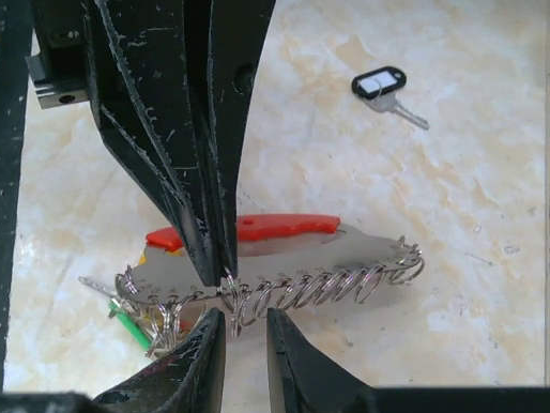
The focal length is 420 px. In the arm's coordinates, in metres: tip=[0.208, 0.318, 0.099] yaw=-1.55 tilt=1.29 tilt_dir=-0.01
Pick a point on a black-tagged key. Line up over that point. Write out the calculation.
Black-tagged key: at (388, 77)
Spot straight below the gripper: (231, 362)
Offset right in the picture ≈ 0.112 m
Offset up in the picture ≈ 0.214 m
Picture right, in the arm's axes = (cos(yaw), sin(yaw)) = (cos(-1.55), sin(-1.55)) = (0.021, -1.000)
Picture up, in the arm's axes = (-sin(yaw), cos(yaw)) = (1.000, 0.021)
Move = offset right × picture right + offset up × picture up = 0.112 × (0.021, -1.000) + 0.214 × (1.000, 0.021) = (0.216, -0.108) m
New position = tip + move = (0.208, 0.318) + (0.216, -0.108) = (0.424, 0.210) m
Length of the move = √(0.216² + (-0.108)²) = 0.241 m
Lined up before moving (within 0.02 m)? 0.241 ≥ 0.02, so no
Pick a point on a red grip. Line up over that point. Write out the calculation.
Red grip: at (260, 227)
Spot straight below the gripper: (231, 362)
Offset right in the picture ≈ 0.014 m
Offset up in the picture ≈ 0.075 m
Picture right, in the arm's axes = (cos(yaw), sin(yaw)) = (cos(-1.55), sin(-1.55)) = (0.021, -1.000)
Picture up, in the arm's axes = (-sin(yaw), cos(yaw)) = (1.000, 0.021)
Move = offset right × picture right + offset up × picture up = 0.014 × (0.021, -1.000) + 0.075 × (1.000, 0.021) = (0.075, -0.012) m
New position = tip + move = (0.208, 0.318) + (0.075, -0.012) = (0.283, 0.306) m
Length of the move = √(0.075² + (-0.012)²) = 0.076 m
Lined up before moving (within 0.02 m)? 0.076 ≥ 0.02, so no
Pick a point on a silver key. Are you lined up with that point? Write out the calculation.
Silver key: at (381, 104)
Spot straight below the gripper: (231, 362)
Offset right in the picture ≈ 0.105 m
Offset up in the picture ≈ 0.190 m
Picture right, in the arm's axes = (cos(yaw), sin(yaw)) = (cos(-1.55), sin(-1.55)) = (0.021, -1.000)
Picture up, in the arm's axes = (-sin(yaw), cos(yaw)) = (1.000, 0.021)
Move = offset right × picture right + offset up × picture up = 0.105 × (0.021, -1.000) + 0.190 × (1.000, 0.021) = (0.192, -0.101) m
New position = tip + move = (0.208, 0.318) + (0.192, -0.101) = (0.400, 0.217) m
Length of the move = √(0.192² + (-0.101)²) = 0.217 m
Lined up (within 0.02 m)? 0.217 ≥ 0.02, so no
